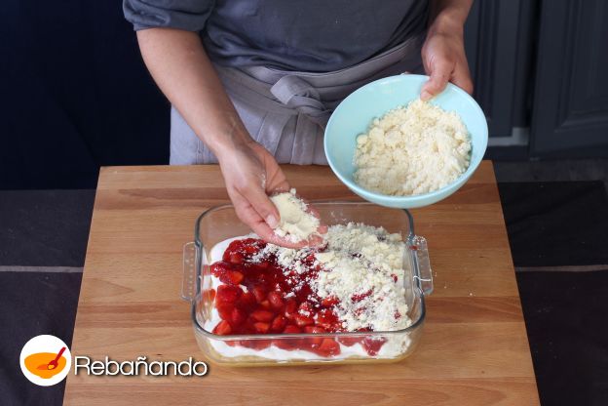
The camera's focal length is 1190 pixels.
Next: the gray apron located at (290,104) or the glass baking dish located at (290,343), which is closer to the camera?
The glass baking dish.
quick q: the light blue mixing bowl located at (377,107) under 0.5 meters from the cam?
No.
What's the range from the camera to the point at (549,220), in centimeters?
153.1 centimeters.
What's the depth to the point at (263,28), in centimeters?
132.2 centimeters.
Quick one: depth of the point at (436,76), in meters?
1.276 meters.
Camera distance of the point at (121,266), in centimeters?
134.7 centimeters.
